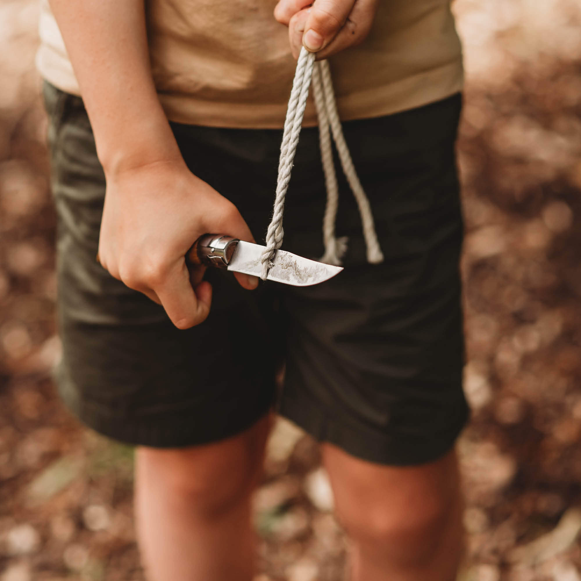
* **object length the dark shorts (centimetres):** 29.2
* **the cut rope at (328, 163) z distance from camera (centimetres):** 61.2
